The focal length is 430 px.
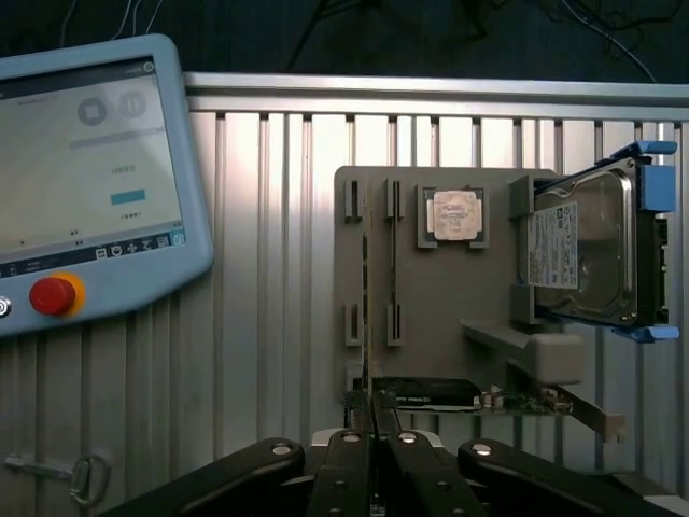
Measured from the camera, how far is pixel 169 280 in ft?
1.14

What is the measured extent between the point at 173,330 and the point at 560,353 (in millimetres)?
312

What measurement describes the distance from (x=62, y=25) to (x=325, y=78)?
125.8 centimetres

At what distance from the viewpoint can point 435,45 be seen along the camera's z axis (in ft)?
4.07

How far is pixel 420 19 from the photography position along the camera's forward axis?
1.24 metres

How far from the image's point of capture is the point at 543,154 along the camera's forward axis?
0.40 metres

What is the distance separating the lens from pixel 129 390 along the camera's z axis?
380 mm

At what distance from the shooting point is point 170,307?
383 millimetres

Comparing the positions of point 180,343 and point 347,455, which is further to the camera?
point 180,343

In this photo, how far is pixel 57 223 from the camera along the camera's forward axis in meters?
0.35

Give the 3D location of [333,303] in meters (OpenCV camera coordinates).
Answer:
(-0.009, 0.036, 0.386)

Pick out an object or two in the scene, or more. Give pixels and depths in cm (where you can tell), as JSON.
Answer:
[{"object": "ram", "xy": [369, 312]}, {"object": "teach pendant", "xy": [86, 183], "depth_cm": 35.2}, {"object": "hard drive", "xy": [587, 253], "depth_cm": 28.1}]

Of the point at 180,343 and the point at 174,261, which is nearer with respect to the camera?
the point at 174,261

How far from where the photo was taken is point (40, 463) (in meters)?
0.37

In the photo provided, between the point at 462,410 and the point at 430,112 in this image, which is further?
the point at 430,112

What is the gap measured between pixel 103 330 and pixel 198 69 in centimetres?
105.8

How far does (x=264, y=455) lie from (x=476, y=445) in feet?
0.16

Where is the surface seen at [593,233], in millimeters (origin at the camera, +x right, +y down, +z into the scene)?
(164, -20, 275)
